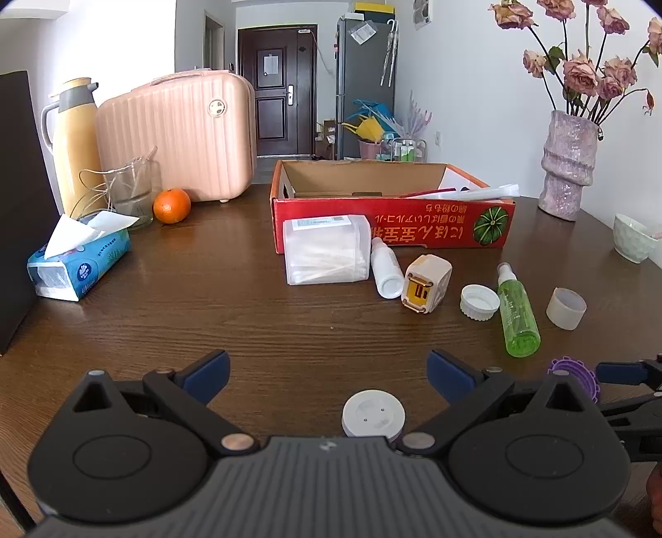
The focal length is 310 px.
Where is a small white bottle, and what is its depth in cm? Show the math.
Pixel: (385, 269)
Edges: (372, 271), (399, 264)
Size in the image = √((399 − 372)² + (271 − 264)²) = 28 px
Physical size ≈ 2.7 cm
Depth = focal length × physical size / size in the image = 310 × 2.7 / 28 = 29.9 cm
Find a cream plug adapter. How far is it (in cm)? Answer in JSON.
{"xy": [426, 283], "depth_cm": 25.9}
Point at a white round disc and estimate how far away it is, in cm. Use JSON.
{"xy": [373, 416], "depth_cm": 18.0}
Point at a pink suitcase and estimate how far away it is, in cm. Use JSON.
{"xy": [178, 136], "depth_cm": 43.7}
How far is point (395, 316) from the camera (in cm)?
27.6
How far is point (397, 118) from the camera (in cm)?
258.5
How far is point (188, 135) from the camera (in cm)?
44.0
